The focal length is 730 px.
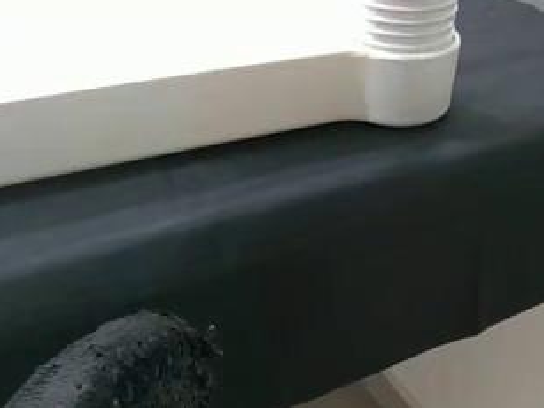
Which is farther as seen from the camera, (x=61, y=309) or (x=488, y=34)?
(x=488, y=34)

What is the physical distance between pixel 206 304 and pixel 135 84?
0.090 m

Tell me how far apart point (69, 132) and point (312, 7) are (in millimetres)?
181

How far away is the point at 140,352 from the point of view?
84mm

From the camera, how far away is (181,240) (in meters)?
0.264

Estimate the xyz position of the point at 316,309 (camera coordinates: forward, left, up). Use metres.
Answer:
(0.288, -0.018, -0.042)

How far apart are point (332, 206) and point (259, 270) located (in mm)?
38

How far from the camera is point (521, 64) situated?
0.393 m

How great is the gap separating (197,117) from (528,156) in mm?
144

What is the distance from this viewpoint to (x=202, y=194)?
281mm

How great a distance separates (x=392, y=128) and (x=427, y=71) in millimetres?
29

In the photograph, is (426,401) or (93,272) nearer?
(93,272)

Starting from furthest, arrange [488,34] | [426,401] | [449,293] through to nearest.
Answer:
[426,401]
[488,34]
[449,293]

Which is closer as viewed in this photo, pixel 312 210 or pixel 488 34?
pixel 312 210

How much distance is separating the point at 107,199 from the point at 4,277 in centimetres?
5.0

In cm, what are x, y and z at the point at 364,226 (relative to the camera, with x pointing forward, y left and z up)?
(29.0, -3.8, -0.9)

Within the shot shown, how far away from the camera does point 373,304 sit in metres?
0.298

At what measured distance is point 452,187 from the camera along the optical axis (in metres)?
0.302

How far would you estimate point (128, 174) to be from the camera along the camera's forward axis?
0.296 meters

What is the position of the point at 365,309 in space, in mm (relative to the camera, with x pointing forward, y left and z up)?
(297, -39, -44)

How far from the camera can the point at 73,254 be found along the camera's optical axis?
25.1 centimetres

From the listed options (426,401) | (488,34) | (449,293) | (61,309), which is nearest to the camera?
(61,309)

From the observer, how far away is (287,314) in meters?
0.284
